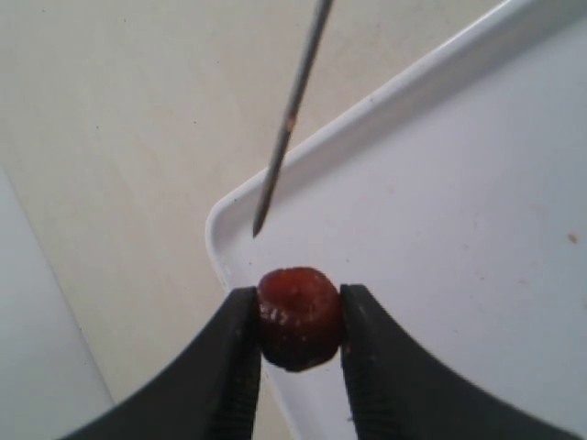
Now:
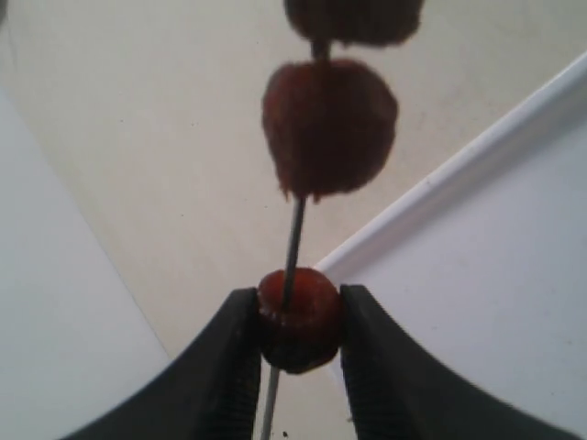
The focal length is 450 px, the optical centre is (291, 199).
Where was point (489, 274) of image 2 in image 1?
[414, 202]
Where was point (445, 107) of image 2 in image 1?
[402, 21]
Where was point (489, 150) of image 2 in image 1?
[438, 68]
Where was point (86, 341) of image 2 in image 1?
out of view
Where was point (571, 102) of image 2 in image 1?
[527, 23]
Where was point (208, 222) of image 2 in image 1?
[129, 133]
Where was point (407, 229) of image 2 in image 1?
[342, 150]
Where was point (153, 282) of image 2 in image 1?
[56, 199]
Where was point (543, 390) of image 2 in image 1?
[445, 322]
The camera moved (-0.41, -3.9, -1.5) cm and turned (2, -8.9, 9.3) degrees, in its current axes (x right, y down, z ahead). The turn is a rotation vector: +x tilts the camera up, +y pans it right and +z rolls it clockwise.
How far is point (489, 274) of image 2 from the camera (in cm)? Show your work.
In image 1: (414, 202)
Lens distortion: small
With the camera's turn undone = (414, 202) rotated by (-2, 8.9, -9.3) degrees = (493, 191)
Disparity in y = 191 - 274 = -83 px
Pixels from centre = 191 - 199 = -8 px
Depth = (focal length * move down - pixels from centre * move ahead) / disparity = (450 * (-3.9) - (-8) * (-1.5)) / (-83) = (-1755 - 12) / (-83) = -1767 / (-83) = 21.3 cm
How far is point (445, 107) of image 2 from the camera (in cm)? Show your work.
In image 1: (402, 21)
Lens distortion: small
With the camera's turn undone = (402, 21) rotated by (-2, 8.9, -9.3) degrees = (446, 9)
Disparity in y = 9 - 107 = -98 px
Pixels from centre = 9 - 199 = -190 px
Depth = (focal length * move down - pixels from centre * move ahead) / disparity = (450 * (-3.9) - (-190) * (-1.5)) / (-98) = (-1755 - 285) / (-98) = -2040 / (-98) = 20.8 cm
